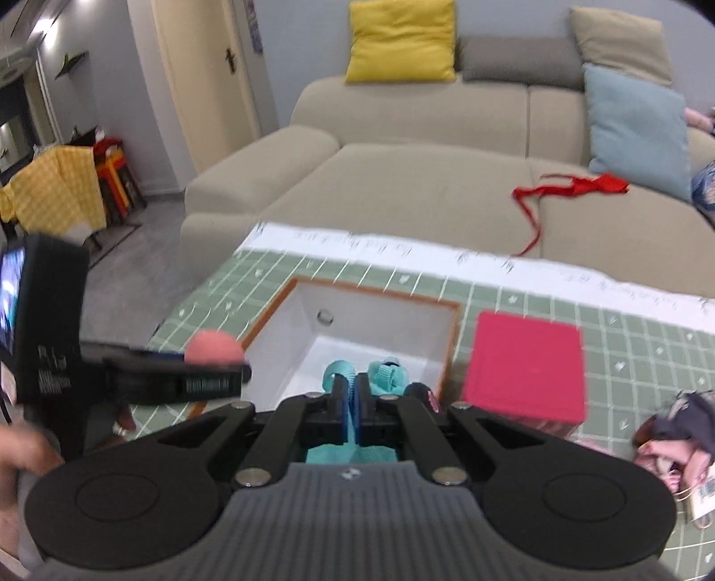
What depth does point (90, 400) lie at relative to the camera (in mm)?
116

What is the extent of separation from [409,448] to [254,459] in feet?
0.11

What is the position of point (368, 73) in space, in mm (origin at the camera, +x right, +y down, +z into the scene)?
(66, -900, 1105)

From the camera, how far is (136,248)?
6.051 ft

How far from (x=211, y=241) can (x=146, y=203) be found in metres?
2.05

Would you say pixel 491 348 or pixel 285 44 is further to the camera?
pixel 285 44

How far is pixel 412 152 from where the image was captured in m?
1.06

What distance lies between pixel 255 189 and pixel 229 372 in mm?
876

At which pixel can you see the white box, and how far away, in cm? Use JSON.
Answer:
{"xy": [438, 339], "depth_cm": 40.5}

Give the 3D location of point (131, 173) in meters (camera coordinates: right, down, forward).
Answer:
(-1.883, -1.094, 2.252)

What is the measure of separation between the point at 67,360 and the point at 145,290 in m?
1.64

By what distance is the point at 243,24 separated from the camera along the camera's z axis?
2052mm

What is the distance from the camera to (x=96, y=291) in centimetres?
156.1

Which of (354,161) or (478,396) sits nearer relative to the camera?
(478,396)

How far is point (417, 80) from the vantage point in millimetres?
1067

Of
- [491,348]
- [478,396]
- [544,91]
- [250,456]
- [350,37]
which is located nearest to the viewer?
[250,456]

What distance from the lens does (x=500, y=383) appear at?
0.901 ft

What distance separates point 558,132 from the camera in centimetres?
91.6

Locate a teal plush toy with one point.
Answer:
[384, 373]
